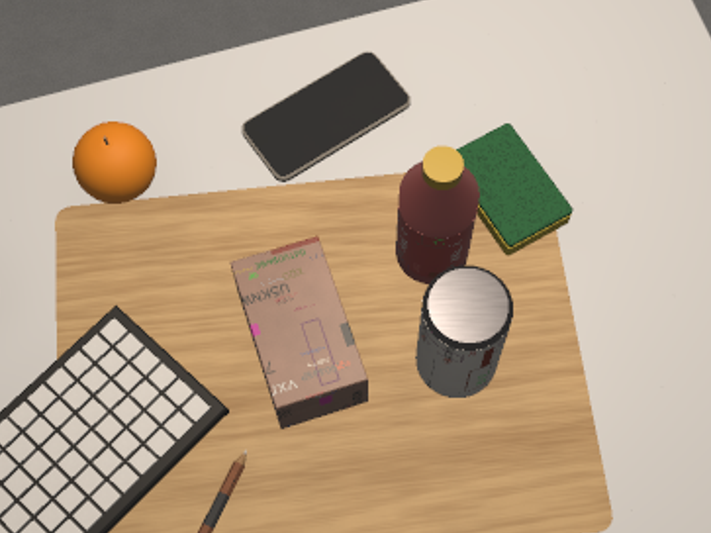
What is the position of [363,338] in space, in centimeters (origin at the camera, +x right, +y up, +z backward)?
(0.7, -5.9, -95.7)

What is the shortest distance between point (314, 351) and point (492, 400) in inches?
6.07

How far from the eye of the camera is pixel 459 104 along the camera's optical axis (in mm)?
1046

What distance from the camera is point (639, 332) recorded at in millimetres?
958

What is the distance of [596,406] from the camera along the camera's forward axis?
0.932 meters

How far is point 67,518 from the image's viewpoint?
2.904 ft

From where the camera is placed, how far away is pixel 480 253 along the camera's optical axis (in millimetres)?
987

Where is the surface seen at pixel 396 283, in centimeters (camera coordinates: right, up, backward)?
(3.5, -1.4, -97.6)

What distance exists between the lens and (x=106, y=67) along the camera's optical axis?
2.115 meters

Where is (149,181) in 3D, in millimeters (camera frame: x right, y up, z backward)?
(-172, 71, -983)

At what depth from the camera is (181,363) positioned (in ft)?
3.114

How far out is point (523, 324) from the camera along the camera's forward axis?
96.1 centimetres

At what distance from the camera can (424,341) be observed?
869 mm
